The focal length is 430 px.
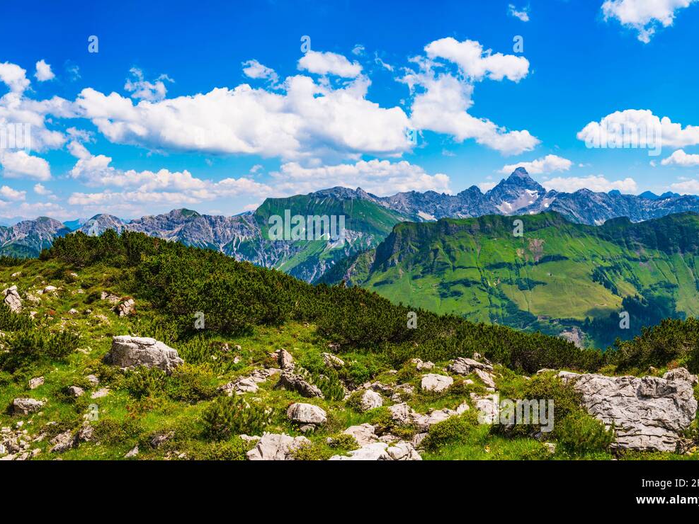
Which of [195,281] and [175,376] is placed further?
[195,281]

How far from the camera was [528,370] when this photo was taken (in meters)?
36.4

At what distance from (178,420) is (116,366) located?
24.3 ft

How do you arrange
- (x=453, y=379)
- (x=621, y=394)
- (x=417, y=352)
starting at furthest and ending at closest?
(x=417, y=352), (x=453, y=379), (x=621, y=394)

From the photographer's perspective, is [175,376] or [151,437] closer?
[151,437]

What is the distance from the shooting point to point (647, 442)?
55.2 feet

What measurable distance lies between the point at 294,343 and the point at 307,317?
574 cm

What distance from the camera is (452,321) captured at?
1808 inches

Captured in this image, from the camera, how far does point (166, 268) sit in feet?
131

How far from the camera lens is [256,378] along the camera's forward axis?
25.9 m

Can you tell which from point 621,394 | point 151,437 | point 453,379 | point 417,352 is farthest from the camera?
point 417,352

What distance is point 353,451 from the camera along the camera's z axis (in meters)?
16.1

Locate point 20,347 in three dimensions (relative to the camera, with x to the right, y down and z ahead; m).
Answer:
(-18.88, 4.91, 22.86)

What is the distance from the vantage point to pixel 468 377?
95.4 ft

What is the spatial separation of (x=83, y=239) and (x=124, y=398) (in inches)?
1252

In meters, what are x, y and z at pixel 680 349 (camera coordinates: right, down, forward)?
(21.09, 5.63, 29.90)

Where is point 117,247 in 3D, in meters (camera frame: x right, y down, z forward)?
(-25.36, -1.56, 44.55)

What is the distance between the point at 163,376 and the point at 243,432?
7483 millimetres

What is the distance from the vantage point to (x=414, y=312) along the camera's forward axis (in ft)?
153

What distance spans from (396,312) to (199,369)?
24.0 metres

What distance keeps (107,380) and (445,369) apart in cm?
2180

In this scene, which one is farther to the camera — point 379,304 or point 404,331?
point 379,304

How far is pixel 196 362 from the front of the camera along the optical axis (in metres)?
26.7
